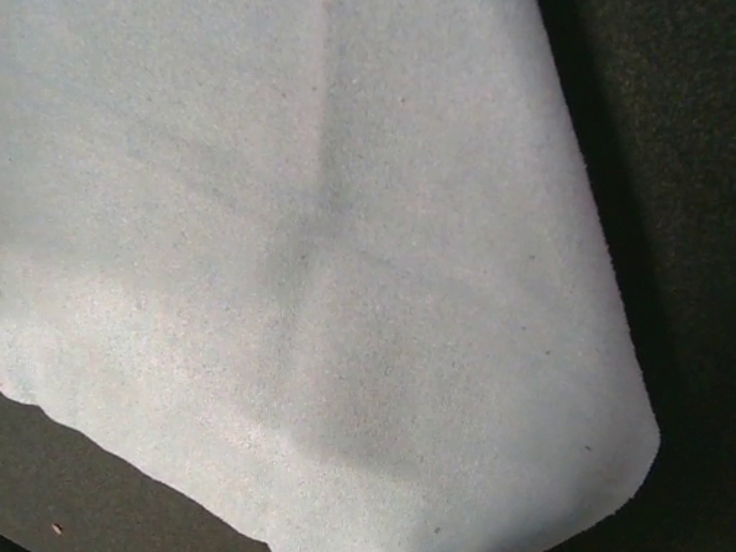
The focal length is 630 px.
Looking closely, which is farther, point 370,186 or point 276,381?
point 276,381

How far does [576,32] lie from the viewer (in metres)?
0.061

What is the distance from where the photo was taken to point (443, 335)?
8.2 centimetres

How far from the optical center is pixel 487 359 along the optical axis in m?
0.080

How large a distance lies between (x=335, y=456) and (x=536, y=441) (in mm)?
35

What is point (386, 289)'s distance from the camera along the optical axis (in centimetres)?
8.3

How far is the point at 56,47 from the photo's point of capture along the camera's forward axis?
0.307 feet

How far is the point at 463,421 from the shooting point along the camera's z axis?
0.282 feet

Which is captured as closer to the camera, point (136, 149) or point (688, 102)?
point (688, 102)

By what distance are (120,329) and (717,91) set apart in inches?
3.91

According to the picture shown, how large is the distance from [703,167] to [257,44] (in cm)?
5.2

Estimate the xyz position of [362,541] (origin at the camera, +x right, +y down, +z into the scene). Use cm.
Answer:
(-0.1, 4.5, 10.8)

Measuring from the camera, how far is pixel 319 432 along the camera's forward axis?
0.332ft

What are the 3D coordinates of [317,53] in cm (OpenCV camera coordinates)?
(-0.6, -2.5, 7.3)

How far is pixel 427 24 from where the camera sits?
0.065 m

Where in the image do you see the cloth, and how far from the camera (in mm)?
[248,215], 89 mm

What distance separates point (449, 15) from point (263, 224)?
3.8 centimetres
